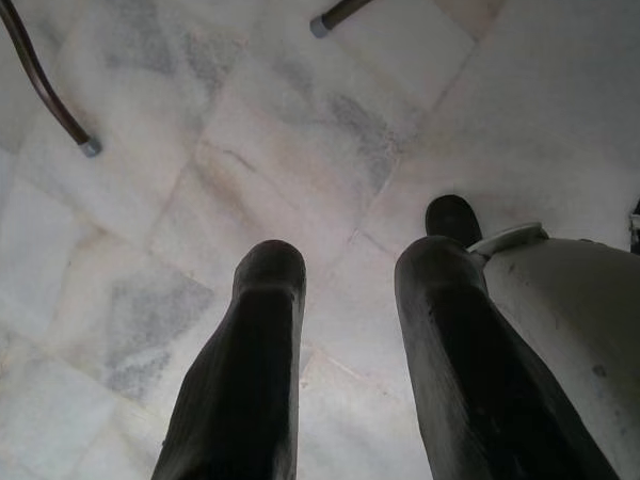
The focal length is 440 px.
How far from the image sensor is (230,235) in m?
0.647

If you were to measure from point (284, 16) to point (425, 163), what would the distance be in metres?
0.282

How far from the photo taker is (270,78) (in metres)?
0.616

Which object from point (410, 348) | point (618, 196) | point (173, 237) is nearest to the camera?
point (410, 348)

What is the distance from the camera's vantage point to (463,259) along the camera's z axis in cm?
8.9

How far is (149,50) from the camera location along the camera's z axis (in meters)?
0.641

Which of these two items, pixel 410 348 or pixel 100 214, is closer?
pixel 410 348

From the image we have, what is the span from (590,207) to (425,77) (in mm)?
279

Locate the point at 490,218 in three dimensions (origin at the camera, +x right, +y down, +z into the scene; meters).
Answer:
(0.228, -0.029, 0.583)

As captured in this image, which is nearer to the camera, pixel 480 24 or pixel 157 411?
pixel 480 24

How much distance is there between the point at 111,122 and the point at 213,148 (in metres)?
0.170

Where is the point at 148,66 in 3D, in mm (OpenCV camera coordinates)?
(-253, -257, 643)

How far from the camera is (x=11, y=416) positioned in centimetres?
76.1

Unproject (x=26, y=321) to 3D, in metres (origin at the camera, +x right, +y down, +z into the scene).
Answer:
(-0.498, 0.138, 0.732)

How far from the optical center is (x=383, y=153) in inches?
23.92

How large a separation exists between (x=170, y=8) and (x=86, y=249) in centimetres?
38.9

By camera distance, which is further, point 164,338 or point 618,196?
point 164,338

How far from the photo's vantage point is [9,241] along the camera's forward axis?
72.0cm

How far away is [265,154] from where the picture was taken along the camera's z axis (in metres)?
0.631

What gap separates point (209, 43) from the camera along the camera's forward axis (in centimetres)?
62.4

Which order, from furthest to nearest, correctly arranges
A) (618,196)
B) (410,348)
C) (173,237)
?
(173,237), (618,196), (410,348)

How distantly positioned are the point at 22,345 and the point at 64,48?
0.493 m

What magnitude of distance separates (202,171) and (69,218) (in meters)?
0.240
